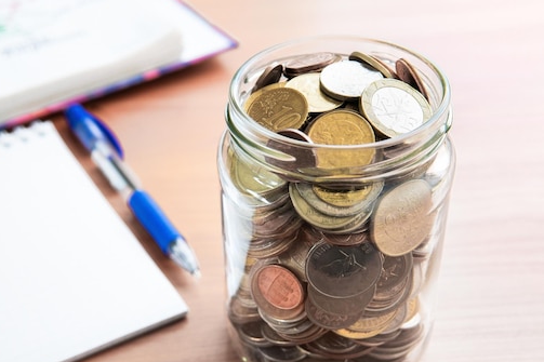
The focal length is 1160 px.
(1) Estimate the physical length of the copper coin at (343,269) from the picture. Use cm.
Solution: 2.4 cm
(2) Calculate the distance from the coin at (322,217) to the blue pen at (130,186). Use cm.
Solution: 15.4 cm
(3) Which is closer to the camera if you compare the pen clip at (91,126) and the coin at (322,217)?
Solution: The coin
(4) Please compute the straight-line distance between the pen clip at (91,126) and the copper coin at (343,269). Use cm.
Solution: 19.1 cm
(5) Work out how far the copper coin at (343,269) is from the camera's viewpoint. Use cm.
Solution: 36.6 cm
